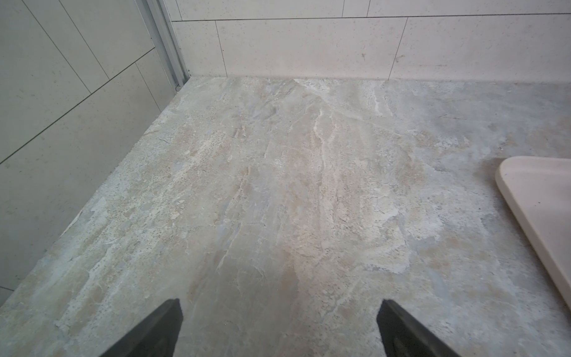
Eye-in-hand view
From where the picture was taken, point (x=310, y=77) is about 41.3 cm away.
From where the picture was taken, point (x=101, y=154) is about 29.2 cm away.
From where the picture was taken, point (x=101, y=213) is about 20.7 cm away.
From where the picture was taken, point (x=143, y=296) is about 15.7 cm away.
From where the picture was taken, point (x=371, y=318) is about 14.5 cm away.
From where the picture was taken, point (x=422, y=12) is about 33.3 cm away.
